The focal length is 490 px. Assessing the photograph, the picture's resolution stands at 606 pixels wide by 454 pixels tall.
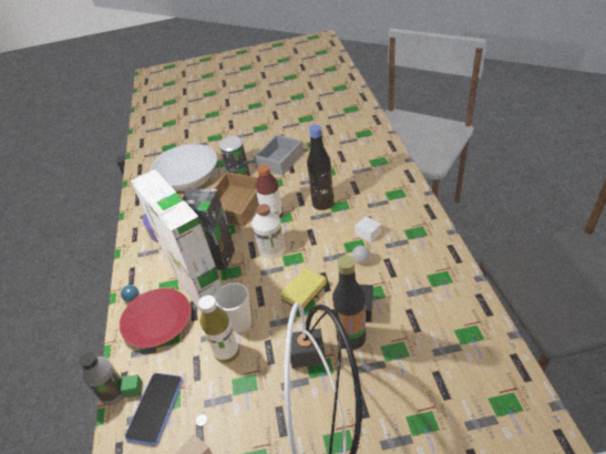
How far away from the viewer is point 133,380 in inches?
37.43

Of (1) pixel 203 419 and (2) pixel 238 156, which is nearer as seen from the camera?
(1) pixel 203 419

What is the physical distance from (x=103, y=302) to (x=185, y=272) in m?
1.59

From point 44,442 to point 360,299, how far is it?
5.419 feet

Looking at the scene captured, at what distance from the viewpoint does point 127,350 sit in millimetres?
1042

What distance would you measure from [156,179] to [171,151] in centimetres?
52.8

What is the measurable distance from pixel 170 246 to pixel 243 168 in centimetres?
46.5

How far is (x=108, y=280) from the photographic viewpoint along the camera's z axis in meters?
2.48

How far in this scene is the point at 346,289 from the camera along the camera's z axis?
87.6cm

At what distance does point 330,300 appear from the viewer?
42.59 inches

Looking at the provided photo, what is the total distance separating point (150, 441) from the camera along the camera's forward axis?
0.88 m

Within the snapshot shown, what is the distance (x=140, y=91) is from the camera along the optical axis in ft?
6.30

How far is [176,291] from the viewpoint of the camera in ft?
3.67

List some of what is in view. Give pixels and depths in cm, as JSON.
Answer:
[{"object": "sponge", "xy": [304, 288], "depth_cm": 108.3}, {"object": "box", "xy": [212, 224], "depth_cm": 108.1}, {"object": "block", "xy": [368, 229], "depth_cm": 118.5}, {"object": "tray", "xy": [237, 196], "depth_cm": 137.8}]

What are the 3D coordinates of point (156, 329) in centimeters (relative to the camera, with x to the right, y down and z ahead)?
(-32.2, 22.6, 107.0)

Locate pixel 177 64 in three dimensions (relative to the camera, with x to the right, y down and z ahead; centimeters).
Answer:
(-51.6, -66.7, 205.6)
